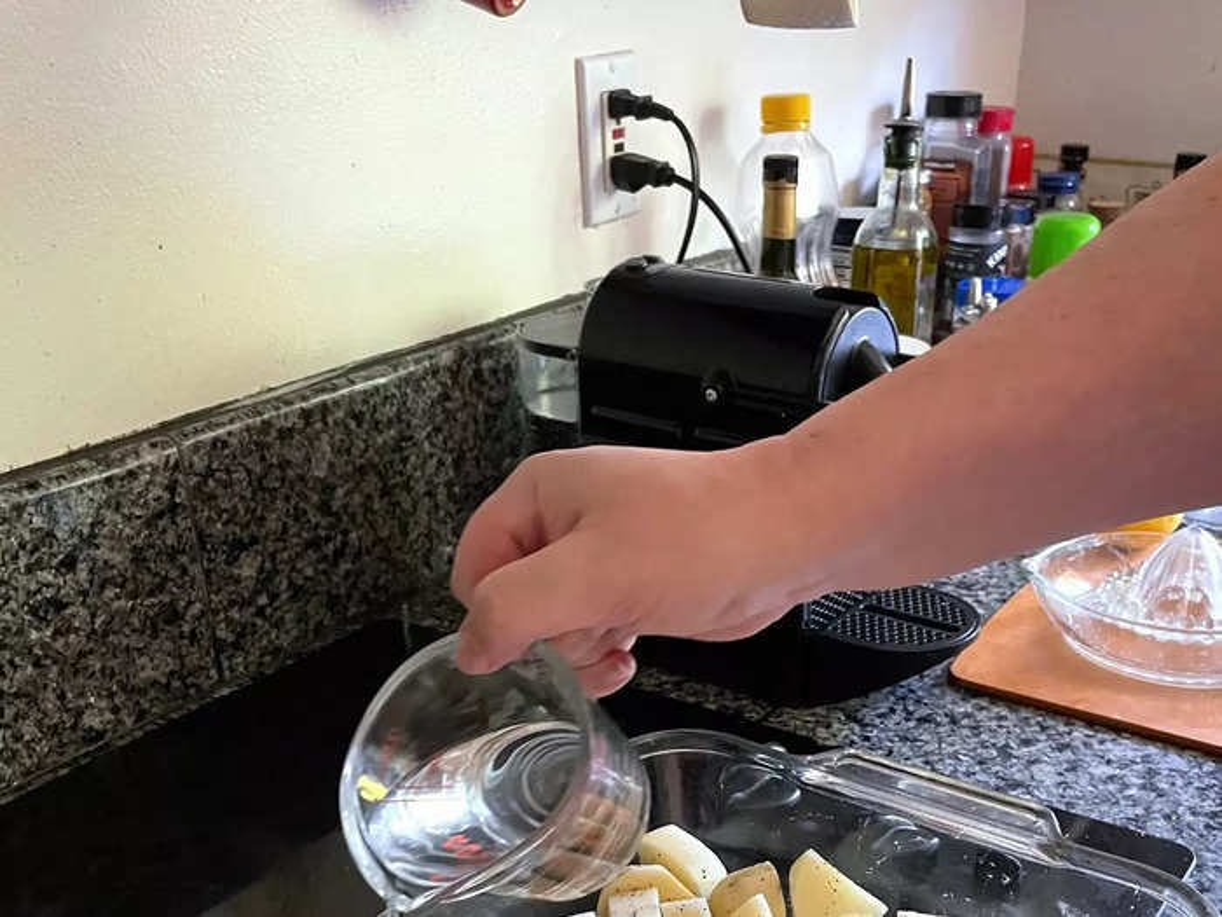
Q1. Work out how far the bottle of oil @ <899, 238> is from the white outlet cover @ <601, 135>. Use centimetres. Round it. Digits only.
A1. 30

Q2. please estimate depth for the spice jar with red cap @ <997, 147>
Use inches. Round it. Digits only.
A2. 71

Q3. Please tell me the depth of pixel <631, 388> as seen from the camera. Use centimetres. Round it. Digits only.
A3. 117

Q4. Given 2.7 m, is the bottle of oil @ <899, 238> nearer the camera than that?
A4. Yes

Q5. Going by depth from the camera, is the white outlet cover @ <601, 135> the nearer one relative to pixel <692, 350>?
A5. No

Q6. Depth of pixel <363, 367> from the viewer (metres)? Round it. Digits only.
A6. 1.21

